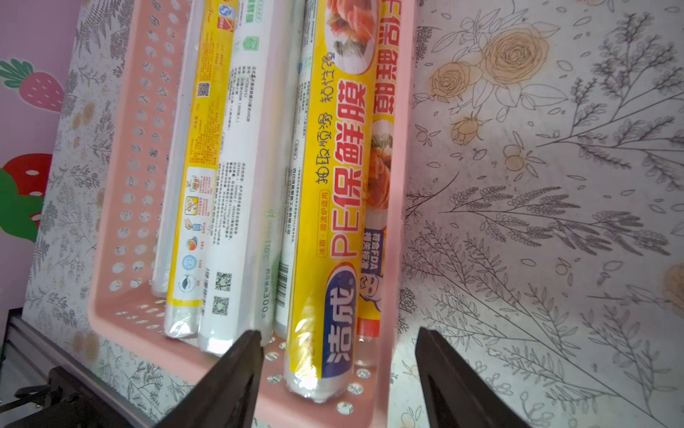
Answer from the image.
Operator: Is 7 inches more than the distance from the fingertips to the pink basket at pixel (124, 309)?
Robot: no
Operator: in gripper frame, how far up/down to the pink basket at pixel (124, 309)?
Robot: down 3.2 inches
